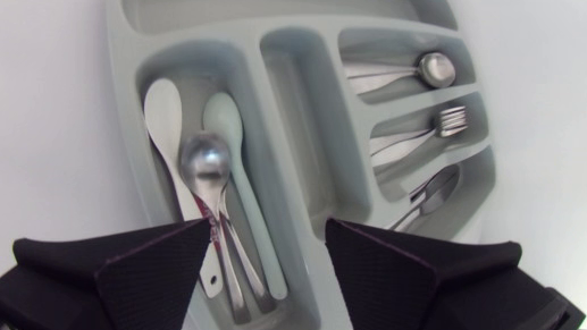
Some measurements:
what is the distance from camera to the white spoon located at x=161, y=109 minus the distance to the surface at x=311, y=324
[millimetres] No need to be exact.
-23 millimetres.
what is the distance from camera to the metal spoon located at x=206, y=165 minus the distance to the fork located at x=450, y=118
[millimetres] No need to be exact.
-133 millimetres.
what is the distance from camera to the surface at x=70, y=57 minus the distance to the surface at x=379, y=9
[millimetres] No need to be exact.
-134 millimetres.
